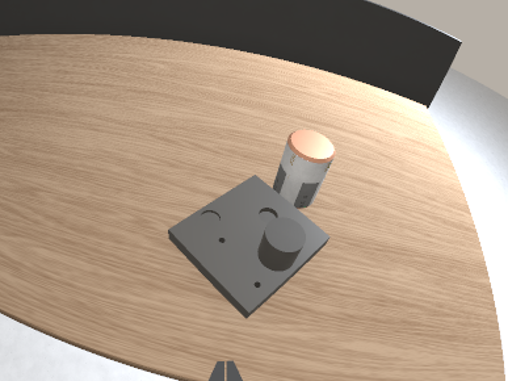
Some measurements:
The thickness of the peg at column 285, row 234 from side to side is 0.053 m.
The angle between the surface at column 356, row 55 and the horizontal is 90 deg.
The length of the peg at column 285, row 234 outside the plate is 0.049 m.
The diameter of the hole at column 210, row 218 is 0.030 m.
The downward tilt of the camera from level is 46 deg.
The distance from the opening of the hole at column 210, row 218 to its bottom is 0.005 m.
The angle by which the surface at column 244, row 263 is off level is 0 deg.
